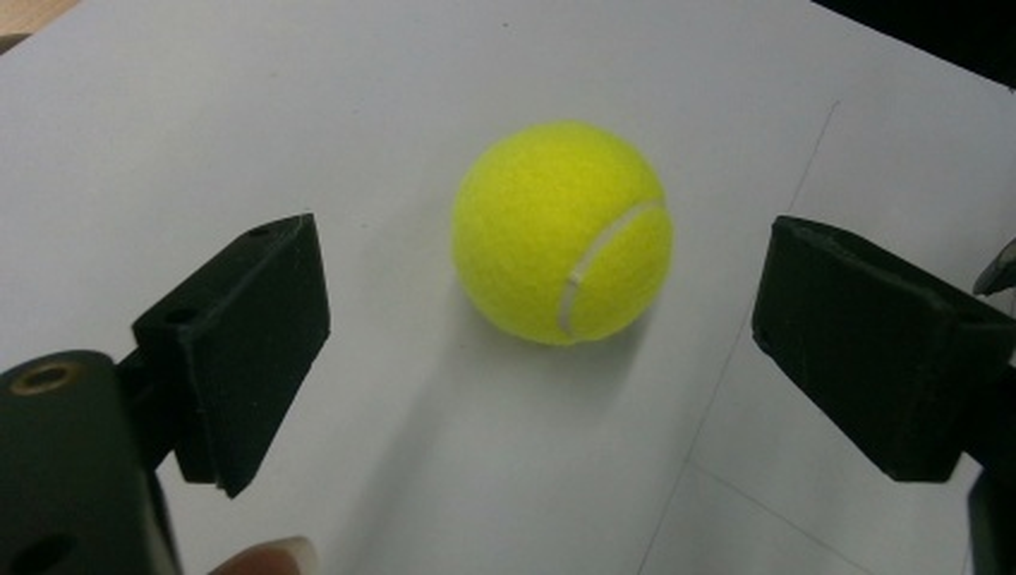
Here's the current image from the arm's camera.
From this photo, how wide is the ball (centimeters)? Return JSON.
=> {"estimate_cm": 6.0}
